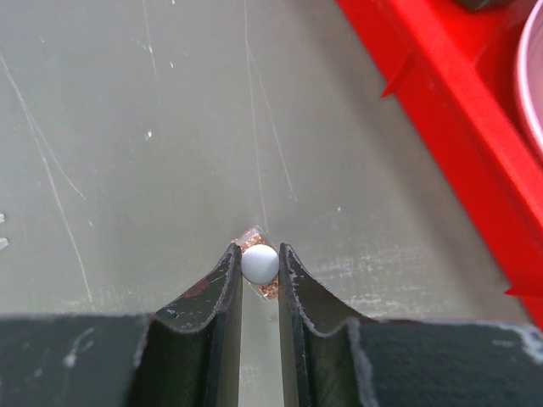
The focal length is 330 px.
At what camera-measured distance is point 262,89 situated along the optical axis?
234mm

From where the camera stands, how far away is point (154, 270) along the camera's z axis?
0.704 ft

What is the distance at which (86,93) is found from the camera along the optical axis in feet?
0.78

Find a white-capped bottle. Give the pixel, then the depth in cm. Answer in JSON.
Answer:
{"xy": [260, 264], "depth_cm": 15.2}

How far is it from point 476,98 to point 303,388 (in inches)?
5.80

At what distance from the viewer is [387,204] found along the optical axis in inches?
8.61

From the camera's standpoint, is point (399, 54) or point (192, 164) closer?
point (399, 54)

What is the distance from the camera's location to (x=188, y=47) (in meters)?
0.24

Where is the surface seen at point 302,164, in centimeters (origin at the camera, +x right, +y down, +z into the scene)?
(2.1, -2.8, 22.4)

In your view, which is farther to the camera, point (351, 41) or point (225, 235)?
point (351, 41)

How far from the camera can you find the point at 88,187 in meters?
0.23

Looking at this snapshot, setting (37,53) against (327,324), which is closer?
(327,324)

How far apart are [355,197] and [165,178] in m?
0.13

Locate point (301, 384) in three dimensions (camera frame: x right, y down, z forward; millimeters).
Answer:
(6, 33, 61)

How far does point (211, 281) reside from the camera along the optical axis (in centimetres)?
9.8

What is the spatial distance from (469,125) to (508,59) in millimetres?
132

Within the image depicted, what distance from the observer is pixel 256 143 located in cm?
22.8

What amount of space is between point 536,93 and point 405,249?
4.67 inches
